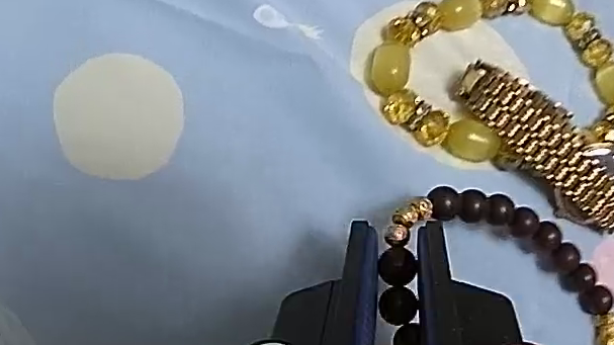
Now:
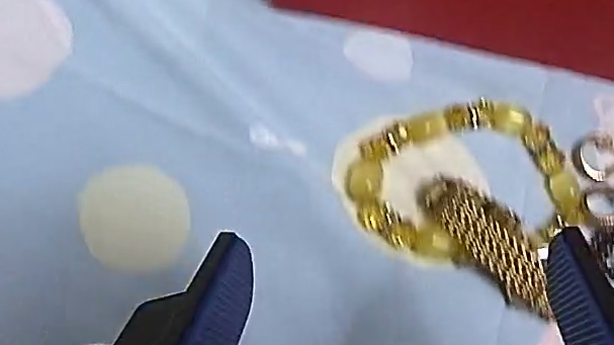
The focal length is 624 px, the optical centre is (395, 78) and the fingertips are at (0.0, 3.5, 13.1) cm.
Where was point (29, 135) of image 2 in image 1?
[0, 26]
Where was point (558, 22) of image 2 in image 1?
out of view
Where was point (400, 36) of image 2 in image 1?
out of view
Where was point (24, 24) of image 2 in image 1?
out of view
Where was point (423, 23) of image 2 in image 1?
out of view
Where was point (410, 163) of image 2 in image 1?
[439, 51]
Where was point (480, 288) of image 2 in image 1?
[526, 191]
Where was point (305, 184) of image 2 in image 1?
[320, 71]
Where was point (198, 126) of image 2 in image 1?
[194, 9]
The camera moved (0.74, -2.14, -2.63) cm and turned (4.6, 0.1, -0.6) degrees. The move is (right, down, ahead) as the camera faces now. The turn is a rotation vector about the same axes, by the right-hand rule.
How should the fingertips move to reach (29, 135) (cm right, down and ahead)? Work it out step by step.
In image 1: (0, 26)
Lens distortion: too large to triangulate
Depth ≈ 17.1 cm
Right of the camera ≈ -11.5 cm
Down from the camera ≈ 1.8 cm
Offset = (right, down, depth) - fingertips = (-11.5, 1.8, 17.1) - (0.0, 3.5, 13.1) = (-11.5, -1.7, 4.0) cm
Would the fingertips close on that exact spot? no
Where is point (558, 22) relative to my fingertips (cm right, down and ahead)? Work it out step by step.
In image 1: out of view, so can't triangulate
Depth ≈ 21.0 cm
Right of the camera = (x - centre x) · depth / focal length = (558 - 395) · 21.0 / 624 = 5.5 cm
Down from the camera = (y - centre y) · depth / focal length = (22 - 78) · 21.0 / 624 = -1.9 cm
Offset = (right, down, depth) - fingertips = (5.5, -1.9, 21.0) - (0.0, 3.5, 13.1) = (5.5, -5.4, 7.9) cm
Would the fingertips close on that exact spot? no
